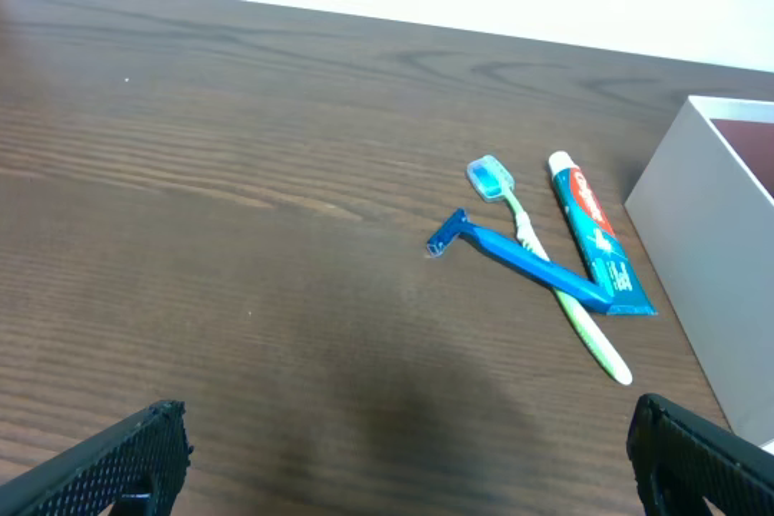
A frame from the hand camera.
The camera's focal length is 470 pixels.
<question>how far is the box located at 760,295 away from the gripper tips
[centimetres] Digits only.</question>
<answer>21.5</answer>
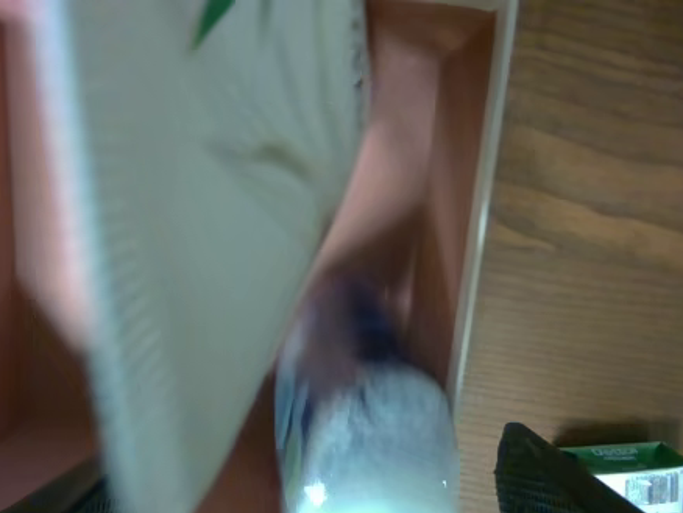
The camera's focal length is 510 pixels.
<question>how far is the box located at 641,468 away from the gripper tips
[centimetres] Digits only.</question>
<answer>20.6</answer>
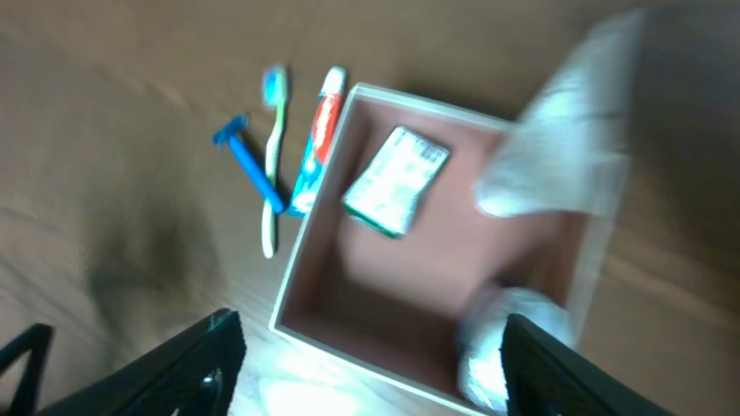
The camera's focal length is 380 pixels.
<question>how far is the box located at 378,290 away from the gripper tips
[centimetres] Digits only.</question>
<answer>25.9</answer>
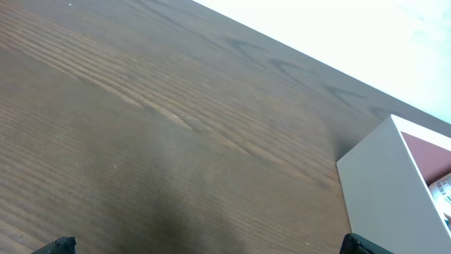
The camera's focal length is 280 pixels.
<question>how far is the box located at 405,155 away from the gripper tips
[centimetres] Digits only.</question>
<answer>25.4</answer>
